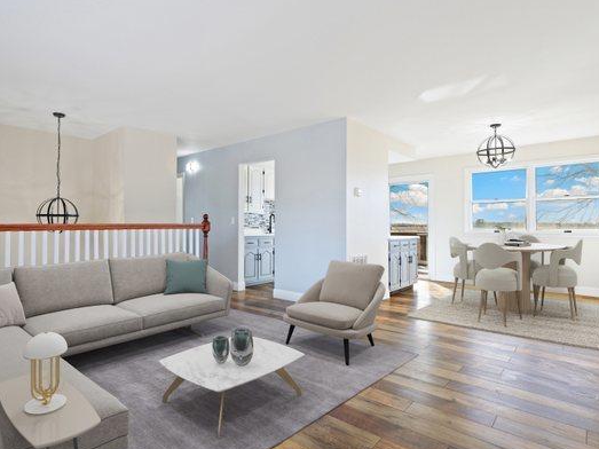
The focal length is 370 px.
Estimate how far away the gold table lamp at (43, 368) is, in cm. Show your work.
Edge pixels: (45, 332), (44, 414)
Physical span ≈ 31.0 cm
Span in pixels = √((45 − 44)² + (414 − 332)²) = 82 px
Distance from the camera = focal length × physical span ÷ span in pixels = 370 × 31.0 ÷ 82 = 139.9 cm
